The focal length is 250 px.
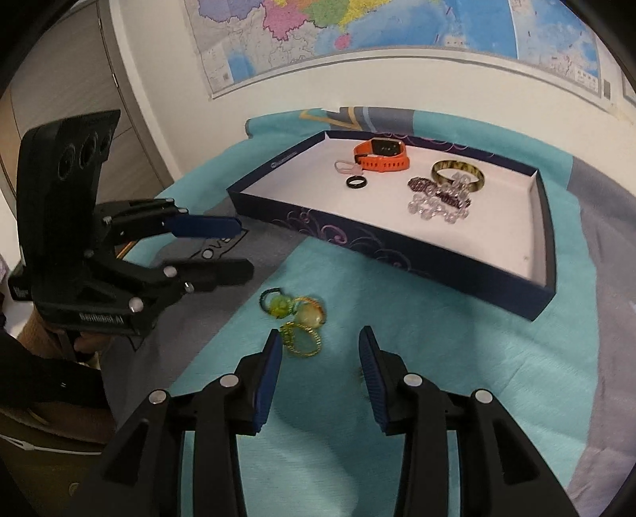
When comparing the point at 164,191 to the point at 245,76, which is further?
the point at 245,76

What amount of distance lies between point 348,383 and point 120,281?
133mm

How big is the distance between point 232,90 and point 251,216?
53.9 cm

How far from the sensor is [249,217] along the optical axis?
249 millimetres

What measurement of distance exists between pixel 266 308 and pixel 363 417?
95 millimetres

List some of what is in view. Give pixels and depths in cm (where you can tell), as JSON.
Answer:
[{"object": "gold-and-black bangle", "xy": [457, 175]}, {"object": "black ring", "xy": [355, 182]}, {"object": "jewelry box", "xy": [398, 255], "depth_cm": 15.2}, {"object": "orange-strapped square watch", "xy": [382, 156]}]

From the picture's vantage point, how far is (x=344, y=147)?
1.018ft

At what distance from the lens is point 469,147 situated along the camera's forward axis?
0.21m

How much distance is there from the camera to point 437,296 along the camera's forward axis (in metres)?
0.14

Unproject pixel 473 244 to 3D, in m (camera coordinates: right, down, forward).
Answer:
(0.118, -0.023, 0.159)

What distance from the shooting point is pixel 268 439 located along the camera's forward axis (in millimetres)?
106

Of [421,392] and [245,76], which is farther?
[245,76]

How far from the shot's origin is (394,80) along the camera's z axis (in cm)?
28.1

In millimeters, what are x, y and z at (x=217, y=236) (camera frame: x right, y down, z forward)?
(-80, -30, 177)

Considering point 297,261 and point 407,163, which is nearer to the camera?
point 297,261

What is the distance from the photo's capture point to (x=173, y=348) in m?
0.16

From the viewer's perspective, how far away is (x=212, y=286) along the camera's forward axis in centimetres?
12.5

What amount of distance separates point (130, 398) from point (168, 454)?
0.486 ft
